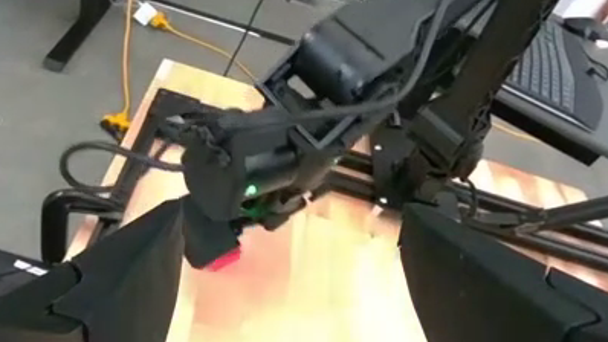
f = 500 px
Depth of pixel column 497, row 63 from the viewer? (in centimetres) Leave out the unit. 52.6
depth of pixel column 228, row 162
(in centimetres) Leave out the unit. 33.4
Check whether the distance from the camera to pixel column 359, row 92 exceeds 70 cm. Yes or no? No
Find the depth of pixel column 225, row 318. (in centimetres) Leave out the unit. 49.3
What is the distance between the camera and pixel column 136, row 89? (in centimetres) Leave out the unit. 193.0
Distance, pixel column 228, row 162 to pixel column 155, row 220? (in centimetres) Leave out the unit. 24.3
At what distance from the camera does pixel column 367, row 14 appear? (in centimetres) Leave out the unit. 34.0
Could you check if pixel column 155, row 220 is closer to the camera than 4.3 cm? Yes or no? No
